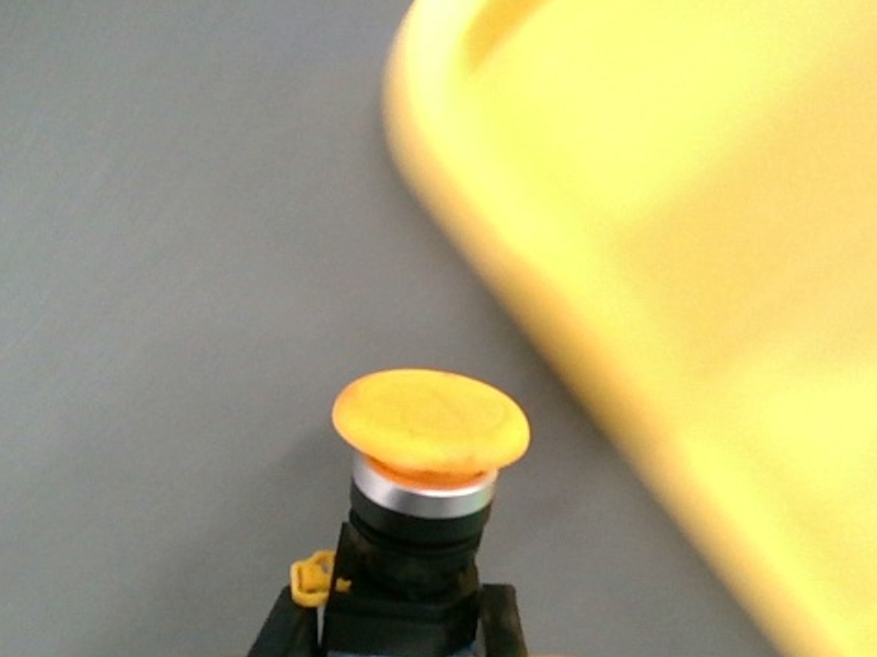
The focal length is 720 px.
What's the distance to the yellow tray from the camera position? Answer in a sentence.
Answer: I'd estimate 22.7 centimetres.
Can you estimate how wide the yellow-capped push-button seen at (433, 427) actually is? Tell me briefly.
Answer: The yellow-capped push-button seen at (433, 427): about 3.7 centimetres.
